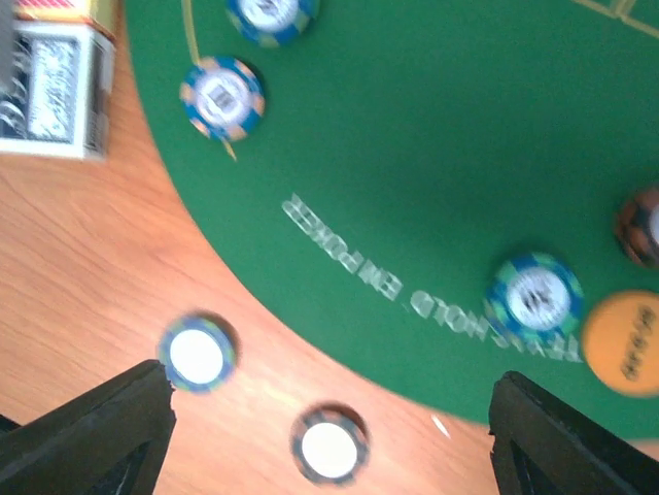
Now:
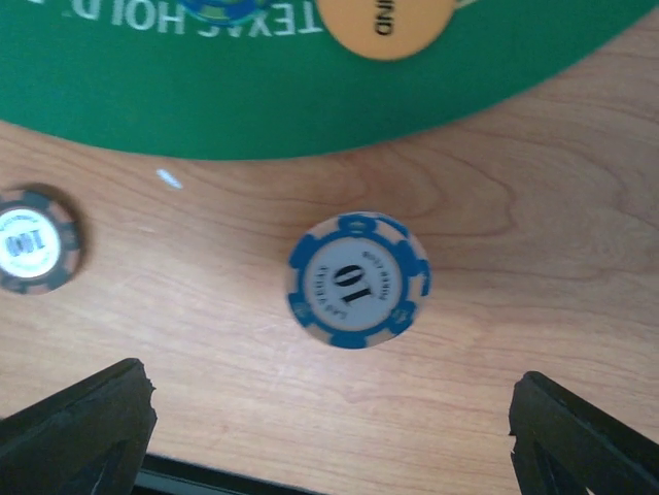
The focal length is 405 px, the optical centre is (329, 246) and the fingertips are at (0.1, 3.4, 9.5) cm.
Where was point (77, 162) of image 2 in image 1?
[378, 399]
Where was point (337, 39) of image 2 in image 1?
[593, 371]
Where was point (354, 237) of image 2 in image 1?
out of view
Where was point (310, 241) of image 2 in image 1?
out of view
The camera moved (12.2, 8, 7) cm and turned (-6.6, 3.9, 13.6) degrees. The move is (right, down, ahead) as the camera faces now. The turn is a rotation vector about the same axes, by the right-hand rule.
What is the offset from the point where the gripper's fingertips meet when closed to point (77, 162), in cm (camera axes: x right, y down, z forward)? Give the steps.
In image 1: (378, 399)
Lens distortion: small
Without the rotation = (378, 399) rotated by (6.6, -3.9, -13.6) degrees = (377, 335)
Disparity in x = 377 - 77 = 300 px
Pixels from centre = 377 - 329 = 48 px
Depth = (focal length · move right - pixels from centre · move ahead) / disparity = (405 · 12.2 - 48 · 7) / 300 = (4941 - 336) / 300 = 4605 / 300 = 15.3 cm
Right of the camera ≈ -9.7 cm
Down from the camera ≈ -3.2 cm
Offset = (right, down, depth) - fingertips = (-9.7, -3.2, 15.3) - (0.1, 3.4, 9.5) = (-9.8, -6.6, 5.8) cm
Between the fingers? no
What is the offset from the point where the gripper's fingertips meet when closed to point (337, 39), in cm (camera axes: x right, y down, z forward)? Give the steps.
In image 1: (593, 371)
Lens distortion: small
Without the rotation = (593, 371) rotated by (6.6, -3.9, -13.6) degrees = (566, 260)
Disparity in x = 566 - 337 = 229 px
Pixels from centre = 566 - 329 = 237 px
Depth = (focal length · move right - pixels from centre · move ahead) / disparity = (405 · 12.2 - 237 · 7) / 229 = (4941 - 1659) / 229 = 3282 / 229 = 14.3 cm
Right of the camera = (x - centre x) · depth / focal length = (337 - 329) · 14.3 / 405 = 0.3 cm
Down from the camera = (y - centre y) · depth / focal length = (39 - 246) · 14.3 / 405 = -7.3 cm
Offset = (right, down, depth) - fingertips = (0.3, -7.3, 14.3) - (0.1, 3.4, 9.5) = (0.2, -10.7, 4.8) cm
Between the fingers? no
